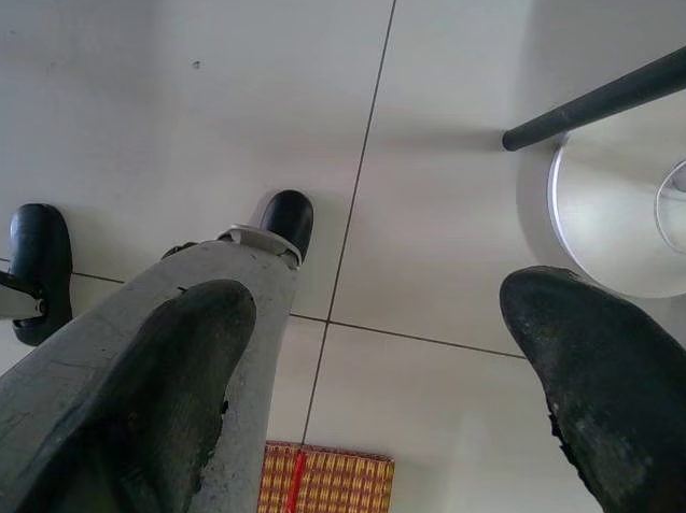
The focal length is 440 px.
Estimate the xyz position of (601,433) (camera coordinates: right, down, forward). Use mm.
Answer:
(40, 27, 67)

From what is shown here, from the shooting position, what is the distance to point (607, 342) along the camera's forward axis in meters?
0.07

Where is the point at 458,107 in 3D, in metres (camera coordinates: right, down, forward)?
(0.157, -0.204, 0.591)

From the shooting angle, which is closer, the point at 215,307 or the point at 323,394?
the point at 215,307

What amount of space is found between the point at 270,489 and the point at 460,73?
644mm

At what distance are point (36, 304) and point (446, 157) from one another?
59.1 centimetres

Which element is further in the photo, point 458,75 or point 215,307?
point 458,75

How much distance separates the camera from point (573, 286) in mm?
80

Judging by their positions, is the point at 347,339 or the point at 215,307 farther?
the point at 347,339

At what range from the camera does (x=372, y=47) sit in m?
0.58

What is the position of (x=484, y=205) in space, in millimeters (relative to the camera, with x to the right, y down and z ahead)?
(200, -72, 618)

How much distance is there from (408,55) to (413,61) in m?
0.01

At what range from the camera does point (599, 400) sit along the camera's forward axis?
6.8cm

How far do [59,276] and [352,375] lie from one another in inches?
16.97

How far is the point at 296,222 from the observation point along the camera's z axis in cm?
59.7

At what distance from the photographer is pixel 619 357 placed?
6.7cm

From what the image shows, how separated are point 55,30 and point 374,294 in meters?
0.55

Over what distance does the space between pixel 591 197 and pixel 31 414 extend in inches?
24.60

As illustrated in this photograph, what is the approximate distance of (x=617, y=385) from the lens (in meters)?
0.07

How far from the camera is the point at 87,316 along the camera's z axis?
12.9cm

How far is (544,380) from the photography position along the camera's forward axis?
0.288 feet
